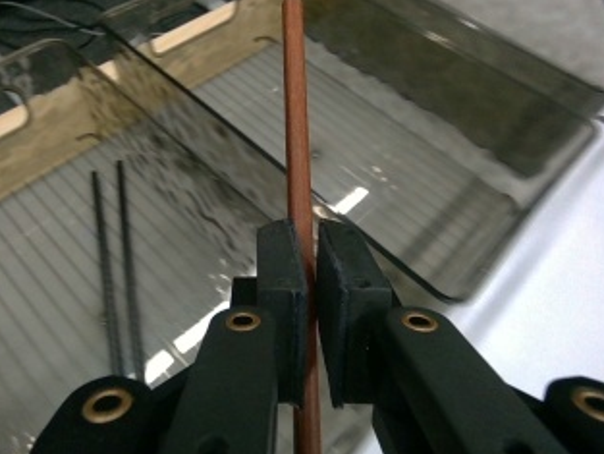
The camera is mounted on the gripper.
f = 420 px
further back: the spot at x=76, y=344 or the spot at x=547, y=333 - The spot at x=547, y=333
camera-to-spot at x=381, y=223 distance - 28.2 cm
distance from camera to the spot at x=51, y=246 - 24.2 cm
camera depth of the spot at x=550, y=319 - 26.3 cm
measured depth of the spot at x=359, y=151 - 31.1 cm
